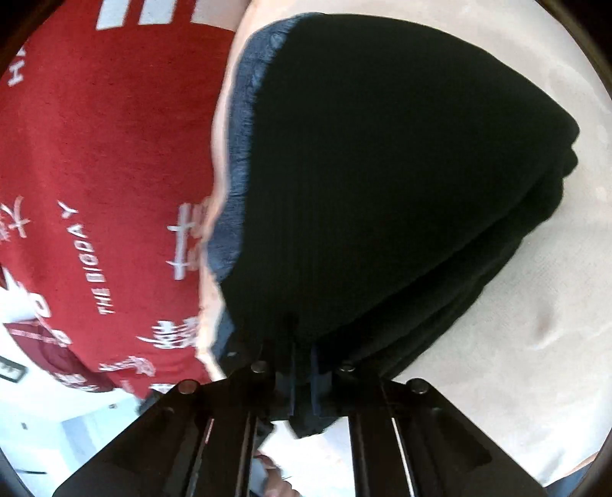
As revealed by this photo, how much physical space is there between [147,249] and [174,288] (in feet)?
0.37

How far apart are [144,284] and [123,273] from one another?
4.7 centimetres

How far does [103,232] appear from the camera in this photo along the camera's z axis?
245 mm

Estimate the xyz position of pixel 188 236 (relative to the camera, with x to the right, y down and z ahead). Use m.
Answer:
(-0.170, -0.037, 0.320)

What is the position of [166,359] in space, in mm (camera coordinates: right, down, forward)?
(-472, 341, 661)

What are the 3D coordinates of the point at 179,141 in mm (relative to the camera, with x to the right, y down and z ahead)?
(-134, -130, 205)

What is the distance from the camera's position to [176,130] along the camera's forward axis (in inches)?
7.61

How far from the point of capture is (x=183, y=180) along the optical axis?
0.24 meters

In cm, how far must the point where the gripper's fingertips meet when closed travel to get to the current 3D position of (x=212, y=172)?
23.4

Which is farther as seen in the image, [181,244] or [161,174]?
[181,244]

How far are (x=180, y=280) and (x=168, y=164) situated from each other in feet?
0.74

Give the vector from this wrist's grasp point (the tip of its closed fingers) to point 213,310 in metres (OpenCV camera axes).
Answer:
(-0.203, 0.075, 0.369)

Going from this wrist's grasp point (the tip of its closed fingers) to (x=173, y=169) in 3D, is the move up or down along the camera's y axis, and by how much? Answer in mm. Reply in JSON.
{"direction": "up", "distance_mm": 142}

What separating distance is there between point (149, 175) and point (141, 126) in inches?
2.46

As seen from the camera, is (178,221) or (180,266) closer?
(178,221)

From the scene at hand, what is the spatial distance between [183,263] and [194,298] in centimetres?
13.7

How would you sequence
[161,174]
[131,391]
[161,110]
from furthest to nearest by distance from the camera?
[131,391] → [161,174] → [161,110]

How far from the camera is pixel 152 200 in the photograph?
242 mm

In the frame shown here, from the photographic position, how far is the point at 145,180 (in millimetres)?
216

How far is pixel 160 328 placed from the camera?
48.5cm

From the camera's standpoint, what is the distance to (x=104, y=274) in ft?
1.02

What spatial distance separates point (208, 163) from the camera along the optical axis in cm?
25.3

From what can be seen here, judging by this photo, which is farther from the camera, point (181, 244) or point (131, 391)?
point (131, 391)

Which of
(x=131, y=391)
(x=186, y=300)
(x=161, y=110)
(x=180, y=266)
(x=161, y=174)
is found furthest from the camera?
(x=131, y=391)

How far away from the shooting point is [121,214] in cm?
23.6

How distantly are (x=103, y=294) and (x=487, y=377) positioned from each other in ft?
1.93
